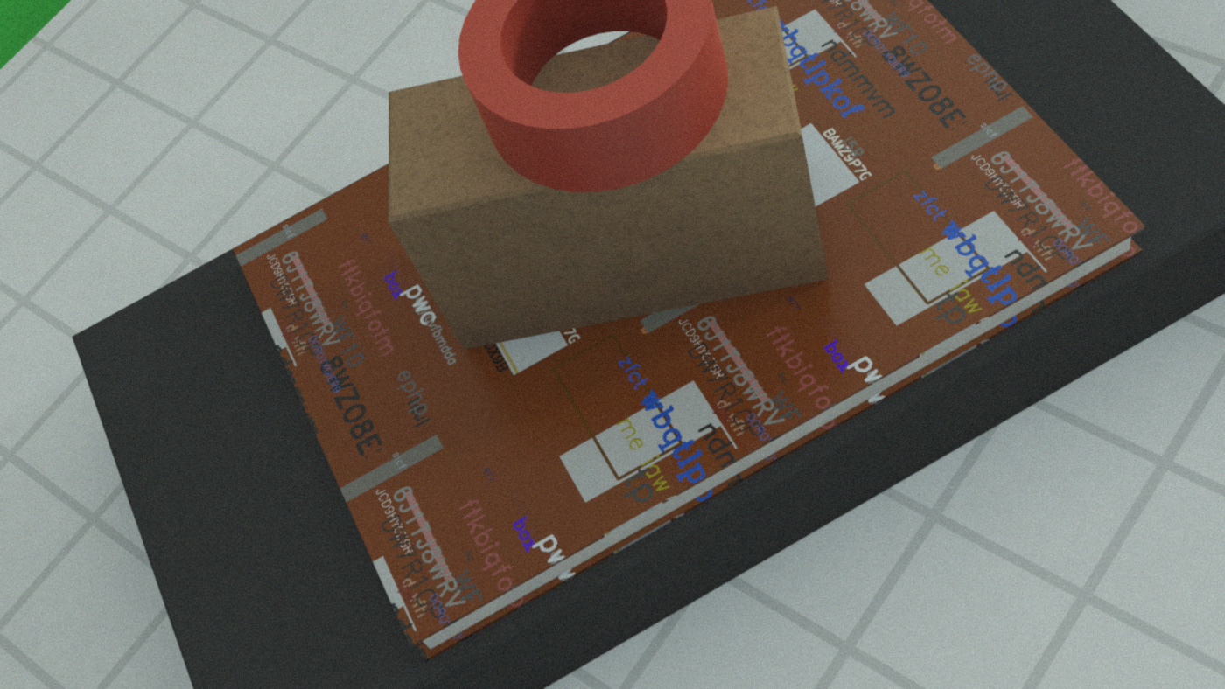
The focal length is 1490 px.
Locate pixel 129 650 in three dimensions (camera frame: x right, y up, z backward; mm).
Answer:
(-116, -73, -358)

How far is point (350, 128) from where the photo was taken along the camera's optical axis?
1.416 ft

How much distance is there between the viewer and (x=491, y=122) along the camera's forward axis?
27.7 centimetres

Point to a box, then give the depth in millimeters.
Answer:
(612,240), 300 millimeters

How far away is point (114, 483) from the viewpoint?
38.5cm

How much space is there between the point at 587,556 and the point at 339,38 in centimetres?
21.4

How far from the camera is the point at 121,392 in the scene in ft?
1.176

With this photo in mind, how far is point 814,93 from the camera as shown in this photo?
346mm

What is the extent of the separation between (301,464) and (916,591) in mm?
139

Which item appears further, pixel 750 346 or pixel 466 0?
pixel 466 0

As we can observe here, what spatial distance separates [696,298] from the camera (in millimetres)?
320

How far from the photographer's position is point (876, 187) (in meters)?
0.328

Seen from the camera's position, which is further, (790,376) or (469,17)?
(790,376)

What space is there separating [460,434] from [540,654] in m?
0.050

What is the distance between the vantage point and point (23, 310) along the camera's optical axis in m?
0.423

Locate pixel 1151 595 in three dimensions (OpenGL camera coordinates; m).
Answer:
(0.112, -0.052, -0.310)

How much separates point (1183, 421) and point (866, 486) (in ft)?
0.234

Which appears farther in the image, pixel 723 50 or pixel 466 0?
pixel 466 0
